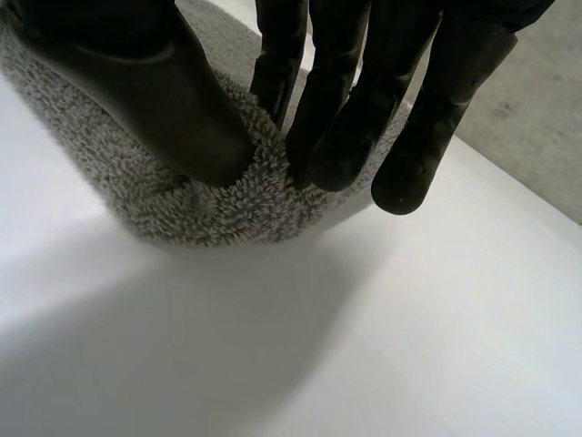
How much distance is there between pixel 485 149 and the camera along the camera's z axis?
0.583 meters

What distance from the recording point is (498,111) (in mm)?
558

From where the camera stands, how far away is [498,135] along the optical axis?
56.6 centimetres

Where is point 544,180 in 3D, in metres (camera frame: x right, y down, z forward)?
(0.395, -0.054, 0.547)

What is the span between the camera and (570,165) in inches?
20.66

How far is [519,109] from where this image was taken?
0.543 meters

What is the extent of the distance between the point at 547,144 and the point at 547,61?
11.8cm

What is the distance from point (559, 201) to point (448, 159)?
231 mm

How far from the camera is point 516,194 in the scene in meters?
0.489

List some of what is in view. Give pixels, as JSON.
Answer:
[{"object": "towel", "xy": [210, 205]}]

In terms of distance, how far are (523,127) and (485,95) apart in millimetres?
76

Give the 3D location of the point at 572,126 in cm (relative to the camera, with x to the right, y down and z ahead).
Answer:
(41.1, -12.9, 51.2)

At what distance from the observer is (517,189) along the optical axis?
509mm

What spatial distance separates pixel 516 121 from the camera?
54.9cm
